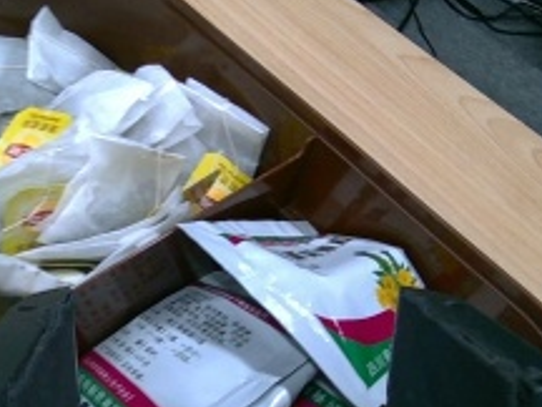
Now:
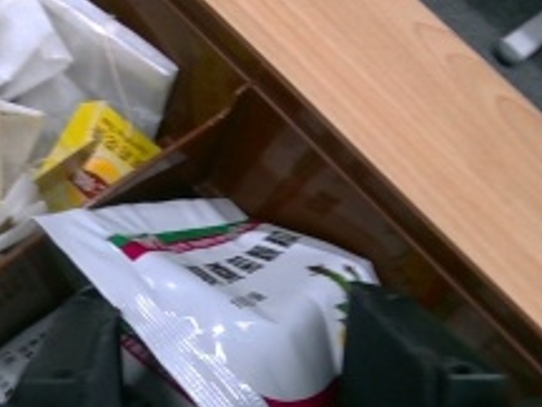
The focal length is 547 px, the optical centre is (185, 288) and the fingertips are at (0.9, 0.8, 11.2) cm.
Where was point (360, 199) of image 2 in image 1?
[398, 211]
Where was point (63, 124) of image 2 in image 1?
[194, 166]
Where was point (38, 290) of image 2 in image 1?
[174, 272]
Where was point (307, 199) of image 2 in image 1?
[363, 215]
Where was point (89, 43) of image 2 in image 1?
[212, 116]
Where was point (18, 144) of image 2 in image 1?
[168, 177]
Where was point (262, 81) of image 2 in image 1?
[328, 136]
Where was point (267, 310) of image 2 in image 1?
[323, 272]
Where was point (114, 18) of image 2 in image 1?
[228, 100]
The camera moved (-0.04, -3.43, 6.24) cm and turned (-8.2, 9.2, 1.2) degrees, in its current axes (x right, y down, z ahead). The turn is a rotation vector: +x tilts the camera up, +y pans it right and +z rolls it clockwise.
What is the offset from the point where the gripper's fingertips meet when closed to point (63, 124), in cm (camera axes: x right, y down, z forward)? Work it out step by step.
Same point in image 1: (194, 166)
Lens distortion: small
Corrected for the turn = (194, 166) rotated by (8.2, -9.2, -1.2) degrees = (100, 79)
Shift in y = 79 − 124 = -45 px
Pixels from centre = 79 − 288 = -209 px
Depth = (focal length × move down − pixels from centre × move ahead) ÷ shift = (547 × (-3.43) − (-209) × 6.24) ÷ (-45) = (-1876.21 − (-1304.16)) ÷ (-45) = -572.05 ÷ (-45) = 12.7 cm
Right of the camera = (x − centre x) × depth ÷ focal length = (63 − 185) × 12.7 ÷ 547 = -2.8 cm
Down from the camera = (y − centre y) × depth ÷ focal length = (124 − 288) × 12.7 ÷ 547 = -3.8 cm
From the fingertips = (right, down, depth) − fingertips = (-2.8, -3.8, 12.7) − (0.9, 0.8, 11.2) = (-3.7, -4.6, 1.5) cm
Between the fingers? no
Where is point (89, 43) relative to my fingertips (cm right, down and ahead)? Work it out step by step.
Same point in image 1: (212, 116)
Lens distortion: small
Corrected for the turn = (212, 116) rotated by (8.2, -9.2, -1.2) degrees = (118, 24)
Shift in x = 118 − 89 = 29 px
Pixels from centre = 118 − 185 = -67 px
Depth = (focal length × move right − pixels from centre × move ahead) ÷ shift = (547 × (-0.04) − (-67) × 6.24) ÷ 29 = (-21.88 − (-418.08)) ÷ 29 = 396.2 ÷ 29 = 13.7 cm
Right of the camera = (x − centre x) × depth ÷ focal length = (89 − 185) × 13.7 ÷ 547 = -2.4 cm
Down from the camera = (y − centre y) × depth ÷ focal length = (43 − 288) × 13.7 ÷ 547 = -6.1 cm
From the fingertips = (right, down, depth) − fingertips = (-2.4, -6.1, 13.7) − (0.9, 0.8, 11.2) = (-3.3, -6.9, 2.5) cm
Between the fingers? no
